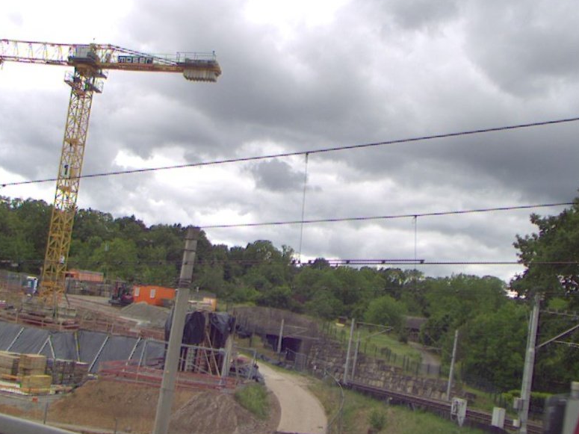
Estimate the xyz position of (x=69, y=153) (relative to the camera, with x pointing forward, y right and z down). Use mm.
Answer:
(78731, -23413, -6344)

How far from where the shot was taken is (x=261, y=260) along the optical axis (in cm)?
1026

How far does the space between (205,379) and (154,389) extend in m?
7.68

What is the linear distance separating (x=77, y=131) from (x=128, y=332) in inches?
862

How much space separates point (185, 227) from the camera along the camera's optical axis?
52.5ft

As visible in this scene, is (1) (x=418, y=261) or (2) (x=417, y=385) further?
(2) (x=417, y=385)

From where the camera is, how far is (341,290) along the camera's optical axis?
13.8m

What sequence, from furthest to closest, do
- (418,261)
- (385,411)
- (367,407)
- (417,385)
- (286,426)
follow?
(417,385), (367,407), (286,426), (385,411), (418,261)

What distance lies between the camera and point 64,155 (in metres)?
79.2

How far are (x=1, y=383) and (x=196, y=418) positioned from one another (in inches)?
630

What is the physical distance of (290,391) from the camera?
56.6 m

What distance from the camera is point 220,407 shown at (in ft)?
151

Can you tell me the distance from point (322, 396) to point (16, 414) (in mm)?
23071

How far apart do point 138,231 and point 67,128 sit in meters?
66.4

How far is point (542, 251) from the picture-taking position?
53.4 m

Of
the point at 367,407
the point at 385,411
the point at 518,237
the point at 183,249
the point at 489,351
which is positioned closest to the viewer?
the point at 183,249

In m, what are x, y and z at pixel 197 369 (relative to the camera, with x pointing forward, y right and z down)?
(55.49, -7.11, 11.26)

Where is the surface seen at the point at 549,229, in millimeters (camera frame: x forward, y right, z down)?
(49445, 17045, 901)

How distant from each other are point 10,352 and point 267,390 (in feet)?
75.6

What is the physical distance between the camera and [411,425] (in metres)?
38.8

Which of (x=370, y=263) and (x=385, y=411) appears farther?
(x=385, y=411)

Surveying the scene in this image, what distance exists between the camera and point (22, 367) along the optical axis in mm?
55444

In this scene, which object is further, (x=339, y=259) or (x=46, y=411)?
(x=46, y=411)
